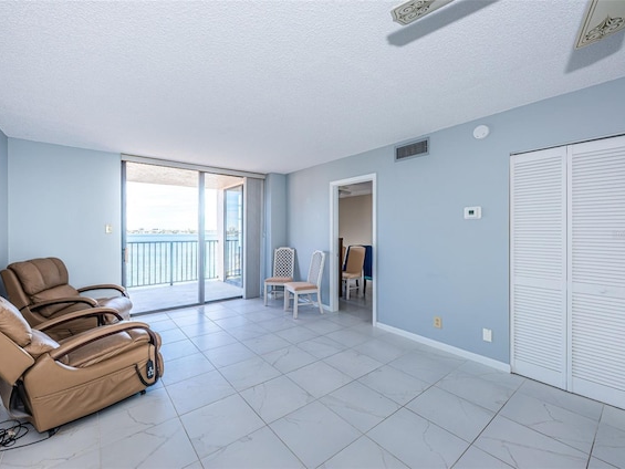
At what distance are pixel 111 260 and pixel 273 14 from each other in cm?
388

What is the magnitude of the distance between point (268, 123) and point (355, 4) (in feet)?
5.27

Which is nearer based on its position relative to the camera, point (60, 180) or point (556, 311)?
point (556, 311)

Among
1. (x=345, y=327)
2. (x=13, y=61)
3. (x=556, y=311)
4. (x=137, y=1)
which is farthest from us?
(x=345, y=327)

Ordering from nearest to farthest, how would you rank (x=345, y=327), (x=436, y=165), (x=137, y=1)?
1. (x=137, y=1)
2. (x=436, y=165)
3. (x=345, y=327)

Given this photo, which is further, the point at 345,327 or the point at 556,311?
the point at 345,327

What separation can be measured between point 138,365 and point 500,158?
11.9ft

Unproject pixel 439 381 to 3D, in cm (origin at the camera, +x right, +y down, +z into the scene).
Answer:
(111, 129, 249)

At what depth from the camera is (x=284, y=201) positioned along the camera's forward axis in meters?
5.52

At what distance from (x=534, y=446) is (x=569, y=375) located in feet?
3.22

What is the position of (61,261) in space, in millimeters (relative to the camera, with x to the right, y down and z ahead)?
(-3067, 328, 3154)

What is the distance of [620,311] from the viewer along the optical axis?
2181 mm

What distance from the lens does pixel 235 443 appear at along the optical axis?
66.0 inches

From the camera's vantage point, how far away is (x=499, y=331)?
274 cm

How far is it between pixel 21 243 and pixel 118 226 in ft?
3.37

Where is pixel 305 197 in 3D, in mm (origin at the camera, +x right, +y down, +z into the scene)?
(-147, -688, 5054)

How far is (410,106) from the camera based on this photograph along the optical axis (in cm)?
254

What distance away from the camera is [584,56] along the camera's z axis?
1.89m

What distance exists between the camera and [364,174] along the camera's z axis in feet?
13.1

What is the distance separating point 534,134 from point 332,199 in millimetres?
2582

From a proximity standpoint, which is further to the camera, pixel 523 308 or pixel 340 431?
pixel 523 308

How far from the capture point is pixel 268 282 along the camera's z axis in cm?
471

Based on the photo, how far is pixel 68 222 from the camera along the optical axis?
11.3 ft
